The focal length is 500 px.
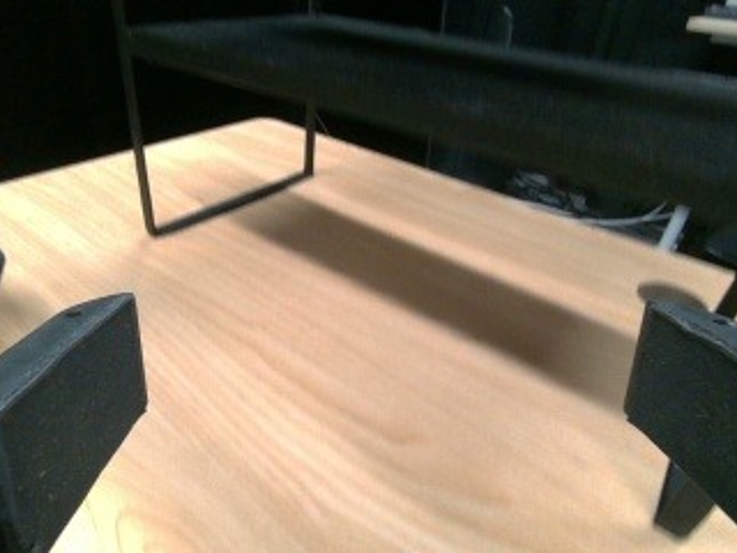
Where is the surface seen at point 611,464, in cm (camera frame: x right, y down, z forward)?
(9.7, 7.5, 20.5)

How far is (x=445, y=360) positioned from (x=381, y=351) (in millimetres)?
31

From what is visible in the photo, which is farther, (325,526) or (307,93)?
(307,93)

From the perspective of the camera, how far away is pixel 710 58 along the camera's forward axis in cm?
145.8

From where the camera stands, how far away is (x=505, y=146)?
168mm

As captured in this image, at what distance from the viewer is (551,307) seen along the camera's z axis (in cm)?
29.0

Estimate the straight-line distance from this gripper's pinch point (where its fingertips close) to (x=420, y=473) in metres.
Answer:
0.107

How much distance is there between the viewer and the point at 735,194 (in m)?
0.139

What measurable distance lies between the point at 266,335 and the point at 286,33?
18.1 cm

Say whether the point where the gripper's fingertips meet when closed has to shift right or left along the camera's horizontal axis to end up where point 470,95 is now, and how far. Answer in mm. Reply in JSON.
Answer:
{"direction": "right", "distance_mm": 38}

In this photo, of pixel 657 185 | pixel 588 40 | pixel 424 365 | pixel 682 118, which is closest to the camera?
pixel 657 185

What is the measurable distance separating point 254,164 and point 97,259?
0.606 feet

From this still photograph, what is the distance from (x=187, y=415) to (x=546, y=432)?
151 mm

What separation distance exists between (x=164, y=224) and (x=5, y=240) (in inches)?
3.75

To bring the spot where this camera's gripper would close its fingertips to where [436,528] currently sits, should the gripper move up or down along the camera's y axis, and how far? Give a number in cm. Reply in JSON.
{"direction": "down", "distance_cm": 8.1}

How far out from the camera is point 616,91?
8.94 inches

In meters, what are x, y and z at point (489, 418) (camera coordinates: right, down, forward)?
(0.051, 0.061, 0.218)

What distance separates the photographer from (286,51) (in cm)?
24.9

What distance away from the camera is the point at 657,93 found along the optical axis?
0.230m

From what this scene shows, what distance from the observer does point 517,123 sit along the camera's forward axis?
0.169m

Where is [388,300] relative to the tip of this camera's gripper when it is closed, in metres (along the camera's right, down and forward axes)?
(0.009, 0.007, 0.168)

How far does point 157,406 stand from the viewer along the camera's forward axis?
8.08 inches

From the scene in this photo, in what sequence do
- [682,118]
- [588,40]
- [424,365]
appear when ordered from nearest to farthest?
[682,118] → [424,365] → [588,40]

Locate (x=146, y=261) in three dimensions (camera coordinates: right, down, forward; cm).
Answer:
(-13.4, -0.9, 29.3)

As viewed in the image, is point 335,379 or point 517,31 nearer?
point 335,379

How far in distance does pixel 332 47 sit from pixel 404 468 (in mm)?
212

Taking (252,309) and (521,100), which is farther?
(252,309)
